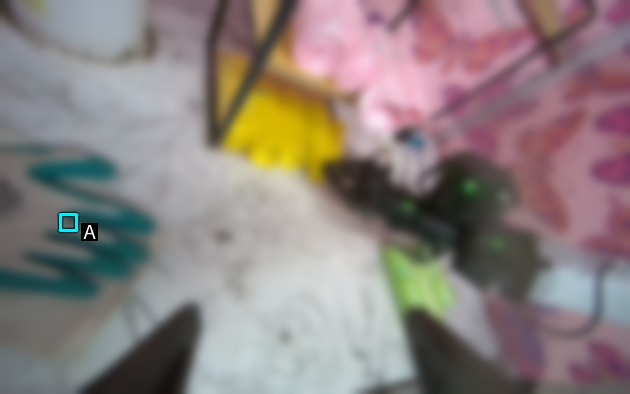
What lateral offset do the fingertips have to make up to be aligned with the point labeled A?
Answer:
21.0 centimeters left
